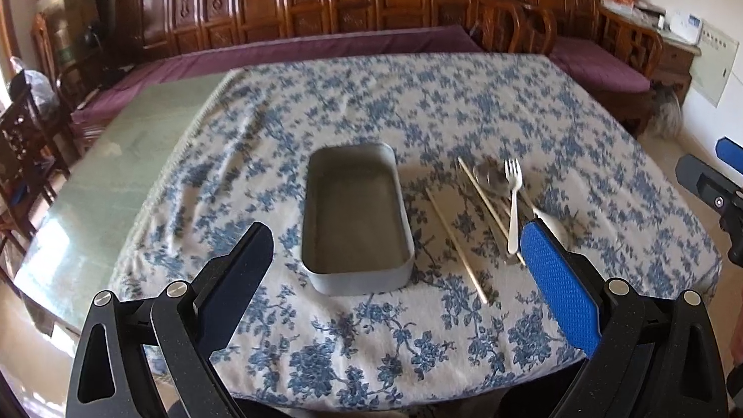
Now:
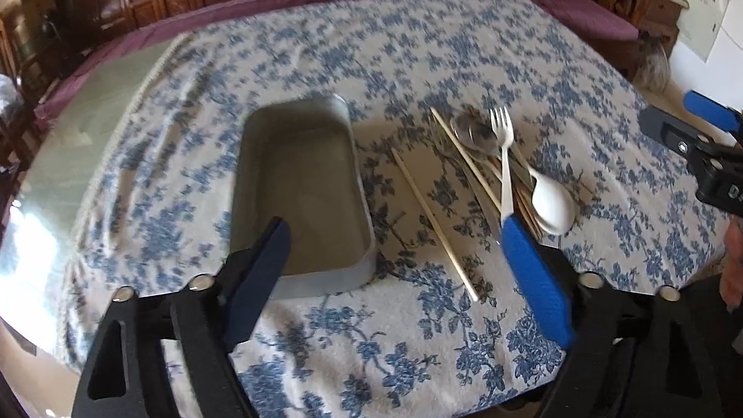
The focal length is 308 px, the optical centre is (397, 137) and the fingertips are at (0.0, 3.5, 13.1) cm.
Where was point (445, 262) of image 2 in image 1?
[463, 274]
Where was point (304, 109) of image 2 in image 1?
[356, 152]
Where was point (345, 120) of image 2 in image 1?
[391, 164]
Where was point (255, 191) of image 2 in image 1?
[315, 215]
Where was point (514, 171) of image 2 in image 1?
[521, 209]
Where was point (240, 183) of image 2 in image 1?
[307, 207]
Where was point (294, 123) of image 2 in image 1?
[346, 163]
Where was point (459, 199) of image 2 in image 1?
[476, 229]
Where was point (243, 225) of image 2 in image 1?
[308, 239]
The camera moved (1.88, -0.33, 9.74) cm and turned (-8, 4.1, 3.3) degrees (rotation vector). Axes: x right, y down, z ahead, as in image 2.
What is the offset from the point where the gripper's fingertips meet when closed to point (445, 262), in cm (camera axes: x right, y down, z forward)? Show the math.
Same point in image 1: (463, 274)
Lens distortion: too large to triangulate
Depth by eye ≈ 26.2 cm
Right of the camera ≈ 4.4 cm
Down from the camera ≈ 11.4 cm
From the fingertips = (right, down, depth) − fingertips = (4.4, 11.4, 26.2) − (0.0, 3.5, 13.1) = (4.4, 7.9, 13.1) cm
Between the fingers? no
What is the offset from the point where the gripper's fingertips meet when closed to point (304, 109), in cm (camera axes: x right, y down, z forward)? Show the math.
Same point in image 1: (356, 152)
Lens distortion: too large to triangulate
Depth by eye ≈ 35.1 cm
Right of the camera ≈ -10.9 cm
Down from the camera ≈ -3.3 cm
From the fingertips = (right, down, depth) − fingertips = (-10.9, -3.3, 35.1) − (0.0, 3.5, 13.1) = (-10.9, -6.8, 22.0) cm
Between the fingers? no
